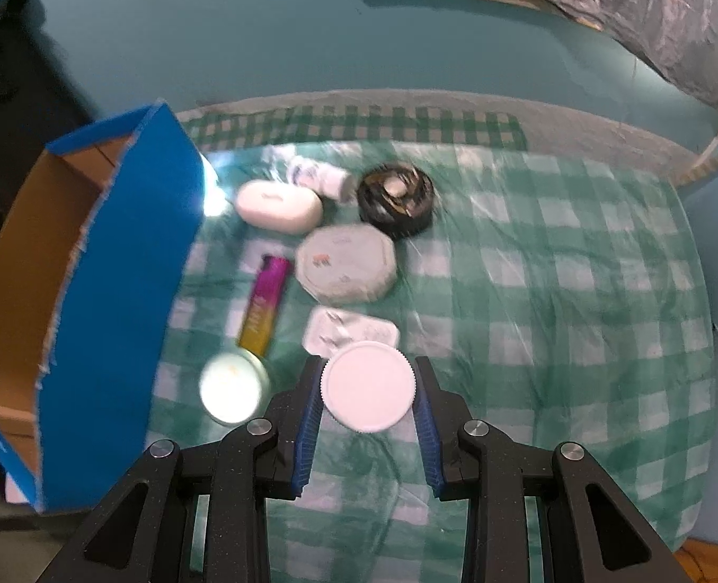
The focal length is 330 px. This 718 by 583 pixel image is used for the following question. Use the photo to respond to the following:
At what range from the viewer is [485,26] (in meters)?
0.487

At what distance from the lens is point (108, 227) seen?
0.161m

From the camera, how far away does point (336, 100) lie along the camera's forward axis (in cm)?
75.7

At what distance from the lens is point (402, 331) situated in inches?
8.64

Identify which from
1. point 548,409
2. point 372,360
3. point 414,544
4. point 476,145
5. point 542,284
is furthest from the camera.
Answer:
point 476,145

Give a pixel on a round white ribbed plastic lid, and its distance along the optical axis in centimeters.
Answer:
(368, 385), 9.6 centimeters

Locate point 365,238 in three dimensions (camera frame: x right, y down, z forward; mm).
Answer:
(4, -37, 226)

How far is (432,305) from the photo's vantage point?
0.734 ft

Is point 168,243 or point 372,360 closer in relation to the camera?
point 372,360

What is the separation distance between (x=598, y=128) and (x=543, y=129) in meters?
0.177

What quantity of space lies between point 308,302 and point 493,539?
20.5 centimetres

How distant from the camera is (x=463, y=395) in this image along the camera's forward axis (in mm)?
199

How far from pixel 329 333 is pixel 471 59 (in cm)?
74.5

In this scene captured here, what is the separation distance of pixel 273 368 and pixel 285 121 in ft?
2.456

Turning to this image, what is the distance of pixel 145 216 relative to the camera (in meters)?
0.197

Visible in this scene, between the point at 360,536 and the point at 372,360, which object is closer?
the point at 372,360

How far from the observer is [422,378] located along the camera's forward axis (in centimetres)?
10.0

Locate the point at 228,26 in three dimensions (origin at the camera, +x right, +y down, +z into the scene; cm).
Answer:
(-32.0, -62.9, 54.0)

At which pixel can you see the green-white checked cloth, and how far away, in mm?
(540,286), 218 mm
